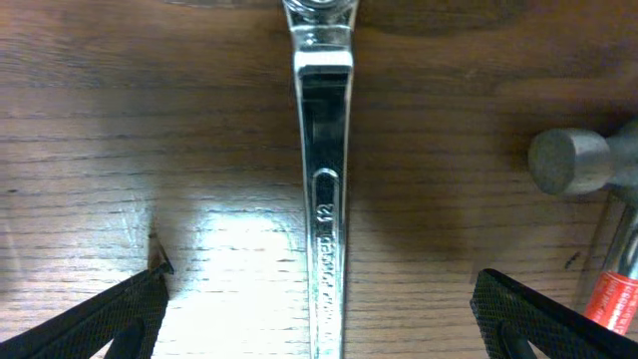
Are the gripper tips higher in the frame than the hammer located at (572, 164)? No.
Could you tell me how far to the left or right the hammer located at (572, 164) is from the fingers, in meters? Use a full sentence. The sideways correction needed to align the end effector with the hammer located at (572, 164) is 0.058 meters right.
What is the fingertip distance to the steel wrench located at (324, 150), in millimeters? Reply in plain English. Straight-line range from the fingertips to the steel wrench located at (324, 150): 47 millimeters.
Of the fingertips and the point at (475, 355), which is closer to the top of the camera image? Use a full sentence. The fingertips are nearer the top of the camera image than the point at (475, 355).
